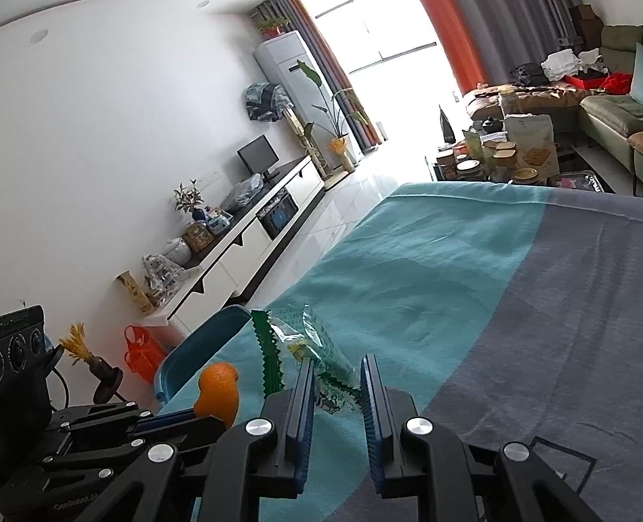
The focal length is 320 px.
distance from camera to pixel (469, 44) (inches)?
It's roughly 101.6 inches from the lens.
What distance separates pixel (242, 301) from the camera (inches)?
Depth: 80.3 inches.
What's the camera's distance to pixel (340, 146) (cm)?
Close to 329.5 centimeters.
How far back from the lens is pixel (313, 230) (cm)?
248.5 centimeters, roughly.
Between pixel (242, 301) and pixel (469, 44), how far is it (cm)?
Approximately 337.2 centimeters.
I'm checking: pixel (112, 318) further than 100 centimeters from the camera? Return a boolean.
true
